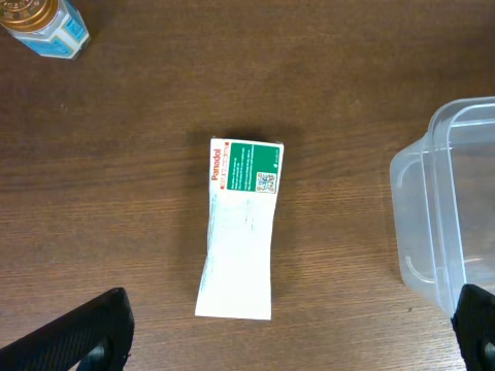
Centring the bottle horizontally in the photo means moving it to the right.
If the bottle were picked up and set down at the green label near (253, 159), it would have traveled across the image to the right.
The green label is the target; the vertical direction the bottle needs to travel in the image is down.
